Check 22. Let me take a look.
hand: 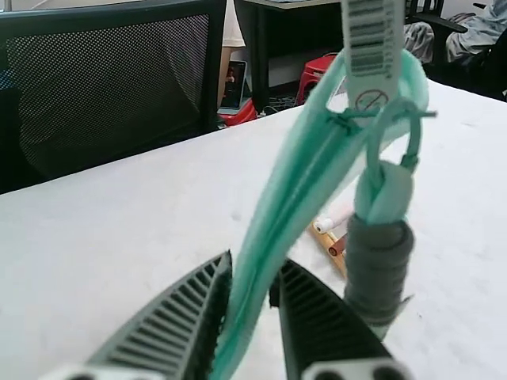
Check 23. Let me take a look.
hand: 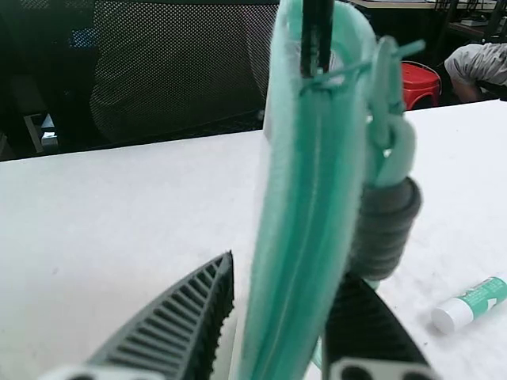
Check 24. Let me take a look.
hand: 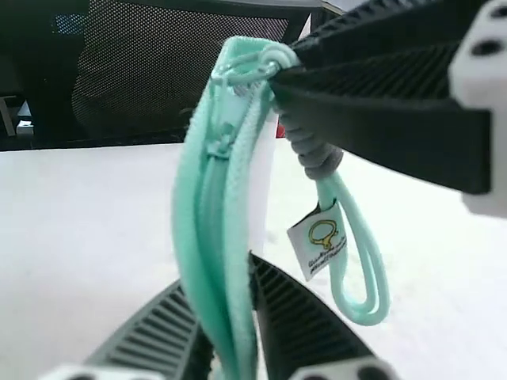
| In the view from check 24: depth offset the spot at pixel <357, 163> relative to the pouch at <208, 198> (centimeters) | 40.6 |
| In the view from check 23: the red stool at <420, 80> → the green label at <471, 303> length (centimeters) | 170.3 |
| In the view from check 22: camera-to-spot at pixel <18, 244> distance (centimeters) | 36.4 |
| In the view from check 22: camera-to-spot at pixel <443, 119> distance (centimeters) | 56.4 |
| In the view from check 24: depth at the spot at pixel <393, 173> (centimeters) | 50.0 |
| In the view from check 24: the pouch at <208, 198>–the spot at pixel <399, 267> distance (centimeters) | 31.0 |
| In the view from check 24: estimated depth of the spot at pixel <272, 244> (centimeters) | 35.5 |
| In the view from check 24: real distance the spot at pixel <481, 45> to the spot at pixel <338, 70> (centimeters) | 3.8 |
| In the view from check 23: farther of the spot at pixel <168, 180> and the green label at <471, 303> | spot at pixel <168, 180> |
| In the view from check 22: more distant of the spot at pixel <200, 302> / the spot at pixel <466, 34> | spot at pixel <466, 34> |
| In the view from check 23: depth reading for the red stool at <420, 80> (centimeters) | 172.8 |
